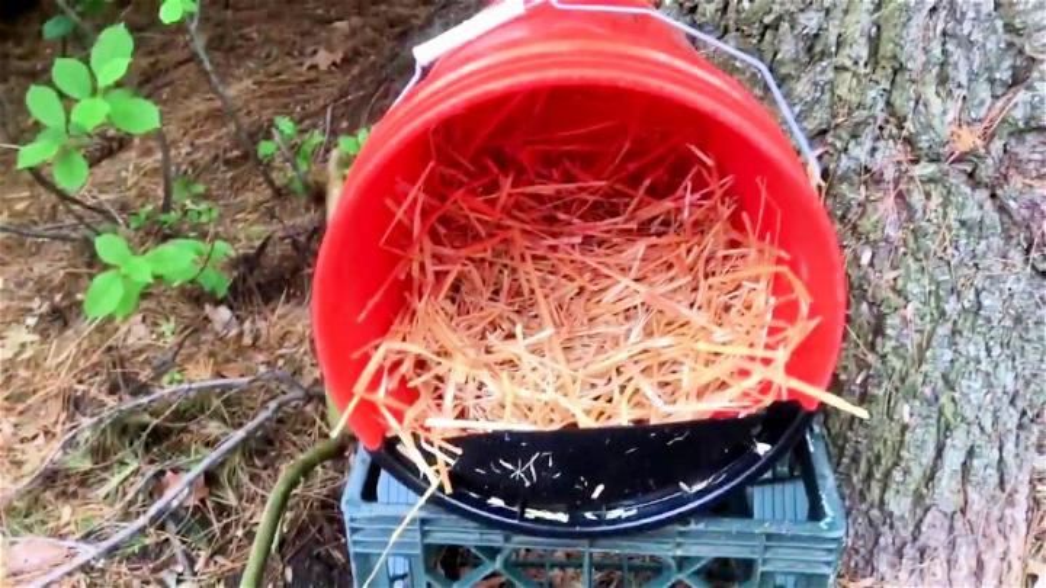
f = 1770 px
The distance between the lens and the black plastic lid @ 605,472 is 1012 millimetres.
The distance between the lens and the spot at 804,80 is 1103 millimetres.
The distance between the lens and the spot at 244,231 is 1486 millimetres.
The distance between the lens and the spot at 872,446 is 1155 millimetres.
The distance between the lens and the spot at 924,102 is 1073 millimetres.
